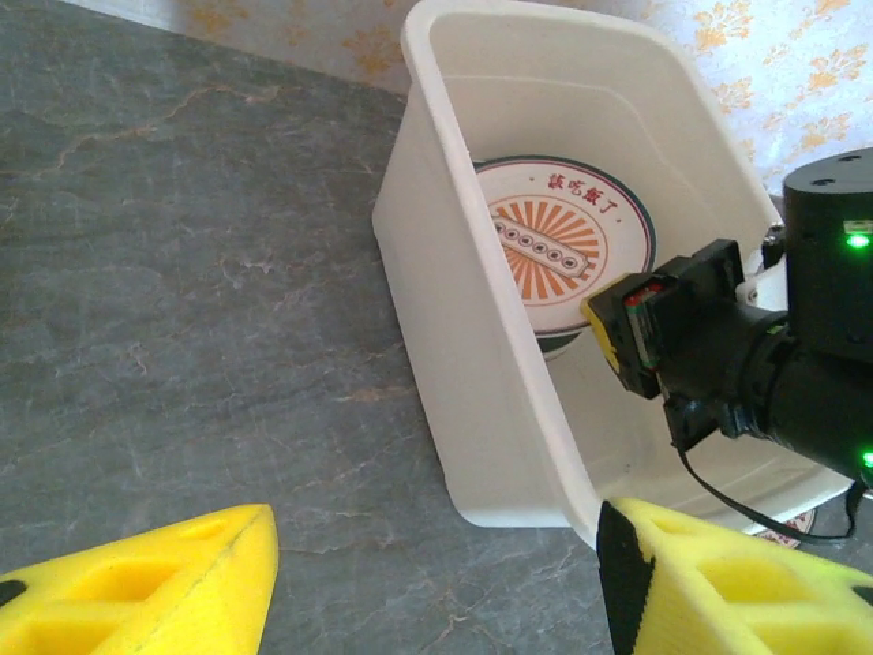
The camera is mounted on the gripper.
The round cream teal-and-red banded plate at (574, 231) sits 0.392 m from the camera.
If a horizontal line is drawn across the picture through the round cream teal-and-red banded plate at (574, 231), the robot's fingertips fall below it.
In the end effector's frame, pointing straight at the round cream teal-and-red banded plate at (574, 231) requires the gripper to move down.
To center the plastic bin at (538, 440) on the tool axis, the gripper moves 0.044 m to the right and 0.073 m down.
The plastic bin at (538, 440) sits 0.232 m from the camera.
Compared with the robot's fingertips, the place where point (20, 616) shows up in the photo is lower.
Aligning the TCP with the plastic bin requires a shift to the right.
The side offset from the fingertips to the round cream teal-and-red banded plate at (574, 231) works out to 0.100 m to the right.
